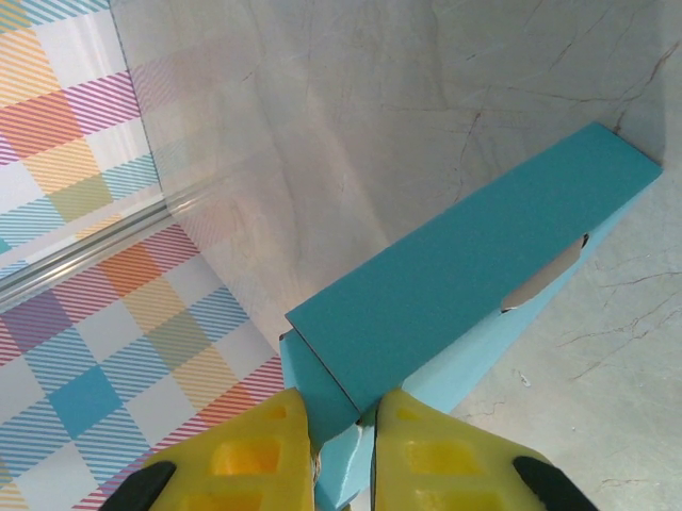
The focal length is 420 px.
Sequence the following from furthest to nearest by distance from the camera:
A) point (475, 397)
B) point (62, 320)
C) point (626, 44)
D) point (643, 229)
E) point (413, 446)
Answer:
1. point (62, 320)
2. point (475, 397)
3. point (643, 229)
4. point (626, 44)
5. point (413, 446)

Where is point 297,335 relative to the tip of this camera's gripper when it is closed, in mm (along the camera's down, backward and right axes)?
(-17, -3, -10)

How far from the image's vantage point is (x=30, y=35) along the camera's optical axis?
46.5 centimetres

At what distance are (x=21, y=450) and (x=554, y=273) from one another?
0.823 m

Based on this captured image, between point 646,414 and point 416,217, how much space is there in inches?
5.78

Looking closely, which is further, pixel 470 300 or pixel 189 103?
pixel 189 103

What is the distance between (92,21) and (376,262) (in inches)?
22.33

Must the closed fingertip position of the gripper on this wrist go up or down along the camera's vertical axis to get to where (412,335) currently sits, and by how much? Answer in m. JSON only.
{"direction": "up", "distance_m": 0.017}

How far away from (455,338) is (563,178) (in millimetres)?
69

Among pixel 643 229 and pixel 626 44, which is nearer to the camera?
pixel 626 44

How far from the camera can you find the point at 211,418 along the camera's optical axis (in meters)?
0.725

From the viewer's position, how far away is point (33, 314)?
29.12 inches

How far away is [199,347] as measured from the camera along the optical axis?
30.54 inches

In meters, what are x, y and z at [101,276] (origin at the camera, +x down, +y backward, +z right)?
(0.037, -0.796, -0.448)

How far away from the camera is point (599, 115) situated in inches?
5.58

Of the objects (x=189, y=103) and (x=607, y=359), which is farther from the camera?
(x=189, y=103)

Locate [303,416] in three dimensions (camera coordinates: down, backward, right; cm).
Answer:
(3.0, -7.8, -0.6)

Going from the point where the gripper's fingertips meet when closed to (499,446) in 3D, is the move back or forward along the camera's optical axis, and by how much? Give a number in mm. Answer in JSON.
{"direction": "back", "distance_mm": 26}

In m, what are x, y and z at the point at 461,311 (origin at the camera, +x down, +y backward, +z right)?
(0.013, -0.099, 0.030)

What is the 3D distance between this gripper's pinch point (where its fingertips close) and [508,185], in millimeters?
83

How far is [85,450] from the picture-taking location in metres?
0.665

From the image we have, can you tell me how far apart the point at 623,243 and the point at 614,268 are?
0.013m

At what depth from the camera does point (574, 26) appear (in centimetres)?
13.4

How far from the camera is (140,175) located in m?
0.752

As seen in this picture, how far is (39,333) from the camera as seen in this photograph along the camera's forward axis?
28.65 inches

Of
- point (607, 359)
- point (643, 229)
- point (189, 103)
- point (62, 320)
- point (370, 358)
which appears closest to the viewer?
point (370, 358)

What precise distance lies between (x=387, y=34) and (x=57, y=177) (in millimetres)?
636
